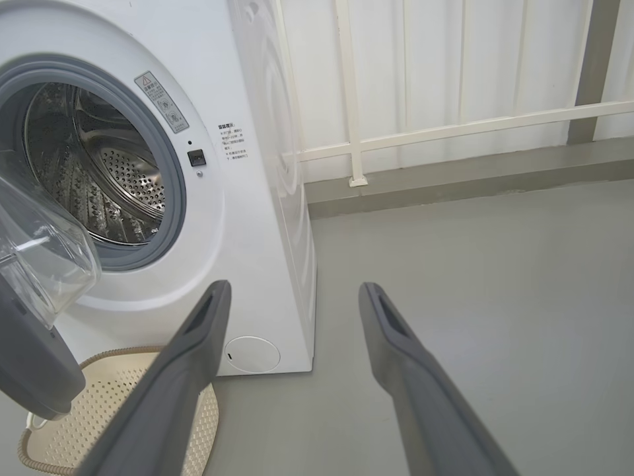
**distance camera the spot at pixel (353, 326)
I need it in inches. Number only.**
28.6

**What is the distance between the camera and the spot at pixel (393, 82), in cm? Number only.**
113.2

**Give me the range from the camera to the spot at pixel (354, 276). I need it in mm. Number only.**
888

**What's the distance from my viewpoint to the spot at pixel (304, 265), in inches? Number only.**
26.6

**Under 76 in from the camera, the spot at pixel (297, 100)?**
Yes.

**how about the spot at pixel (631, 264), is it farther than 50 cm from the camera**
Yes.

